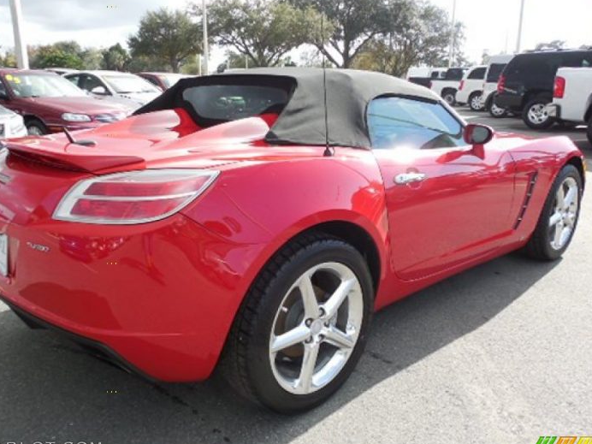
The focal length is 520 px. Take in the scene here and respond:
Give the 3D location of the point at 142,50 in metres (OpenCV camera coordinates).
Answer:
(-12.78, -14.31, 42.74)

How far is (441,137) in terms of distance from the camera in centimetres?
301

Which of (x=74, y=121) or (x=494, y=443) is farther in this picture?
(x=74, y=121)

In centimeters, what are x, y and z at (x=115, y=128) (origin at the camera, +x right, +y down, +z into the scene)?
(-99, -51, 281)

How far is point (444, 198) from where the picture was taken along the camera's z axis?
2.77m

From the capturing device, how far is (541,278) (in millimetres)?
3768

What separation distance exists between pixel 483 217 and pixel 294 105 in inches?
55.1

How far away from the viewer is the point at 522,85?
44.8ft

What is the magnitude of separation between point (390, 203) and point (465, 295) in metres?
1.34

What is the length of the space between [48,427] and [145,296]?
80 cm

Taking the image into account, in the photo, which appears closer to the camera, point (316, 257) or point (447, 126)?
point (316, 257)

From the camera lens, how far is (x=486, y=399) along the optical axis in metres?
2.34

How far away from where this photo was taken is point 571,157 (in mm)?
4011

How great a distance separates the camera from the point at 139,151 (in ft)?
6.90

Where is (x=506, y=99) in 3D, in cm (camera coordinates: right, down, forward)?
(559, -325, 1397)

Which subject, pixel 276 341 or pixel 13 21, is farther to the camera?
pixel 13 21

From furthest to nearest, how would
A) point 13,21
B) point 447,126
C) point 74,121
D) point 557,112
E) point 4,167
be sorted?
point 13,21 > point 557,112 > point 74,121 > point 447,126 > point 4,167

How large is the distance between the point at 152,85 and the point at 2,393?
11323mm

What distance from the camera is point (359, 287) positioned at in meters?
2.32

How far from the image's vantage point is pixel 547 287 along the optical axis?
11.9ft

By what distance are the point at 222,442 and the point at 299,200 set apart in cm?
99

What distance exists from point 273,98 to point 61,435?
1857mm

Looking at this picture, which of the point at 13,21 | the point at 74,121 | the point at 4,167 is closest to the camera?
the point at 4,167
